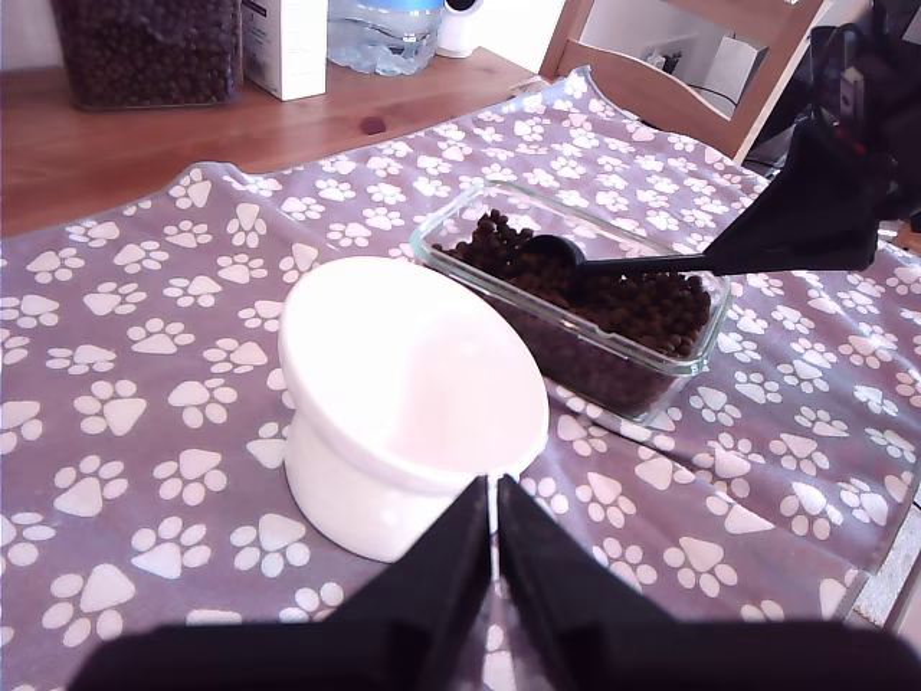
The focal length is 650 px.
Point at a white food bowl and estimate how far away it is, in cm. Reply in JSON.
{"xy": [410, 389], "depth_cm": 32.2}
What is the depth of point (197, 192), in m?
0.469
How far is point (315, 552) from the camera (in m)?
0.293
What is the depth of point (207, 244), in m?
0.446
